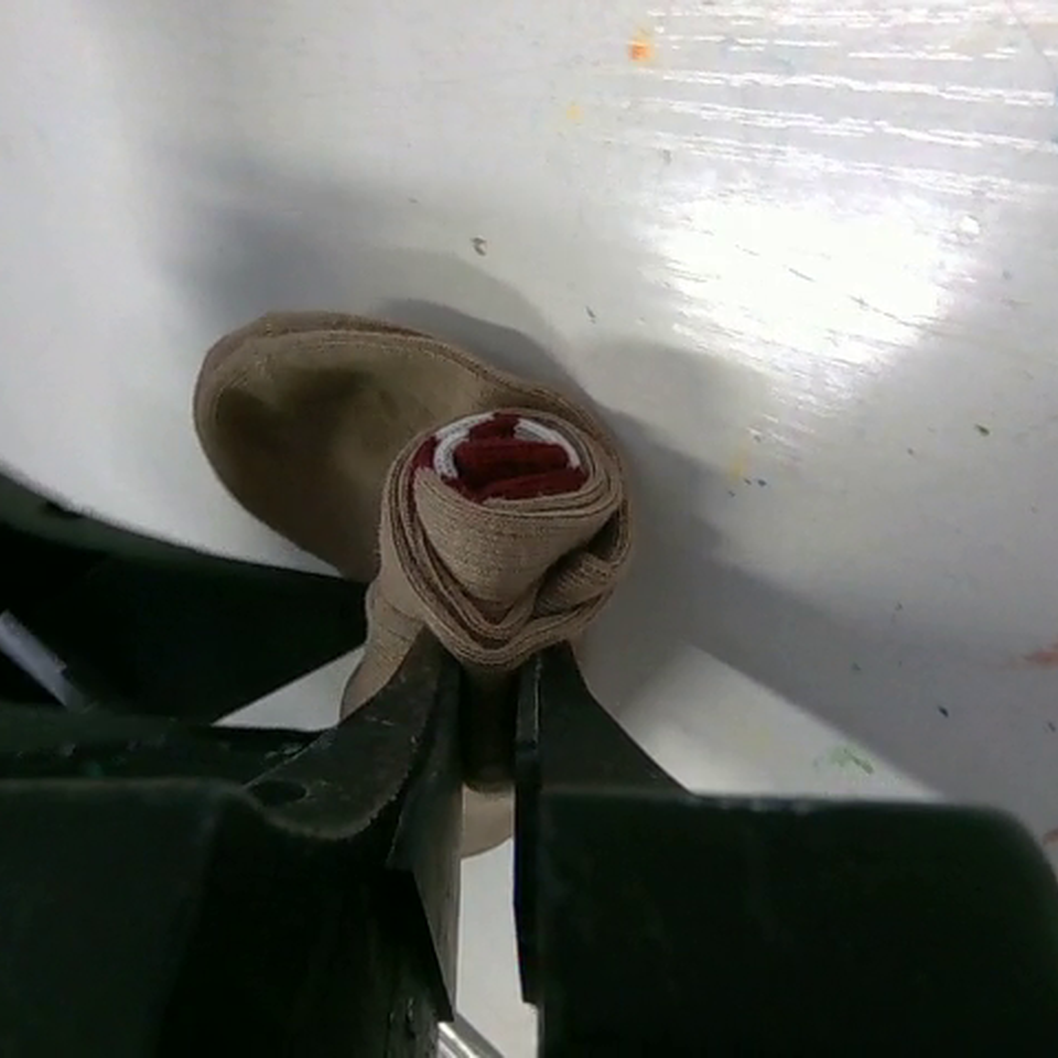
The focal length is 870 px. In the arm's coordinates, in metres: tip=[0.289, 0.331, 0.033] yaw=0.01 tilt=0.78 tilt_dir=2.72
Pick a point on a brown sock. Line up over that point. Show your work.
Brown sock: pixel (353, 430)
Going straight down, the gripper lands at: (582, 575)
Error right in the picture: about -0.042 m
Error up in the picture: about 0.022 m
Picture right, in the arm's axes = (cos(yaw), sin(yaw)) = (cos(0.01), sin(0.01)) = (1.000, 0.010)
Picture up, in the arm's axes = (-sin(yaw), cos(yaw)) = (-0.010, 1.000)
Move = error right * picture right + error up * picture up = -0.042 * (1.000, 0.010) + 0.022 * (-0.010, 1.000) = (-0.042, 0.022) m
Goal = tip + move = (0.289, 0.331) + (-0.042, 0.022) = (0.247, 0.353) m
Length of the move = sqrt((-0.042)^2 + 0.022^2) = 0.047 m
Lined up already (within 0.02 m)? 0.047 >= 0.02, so no
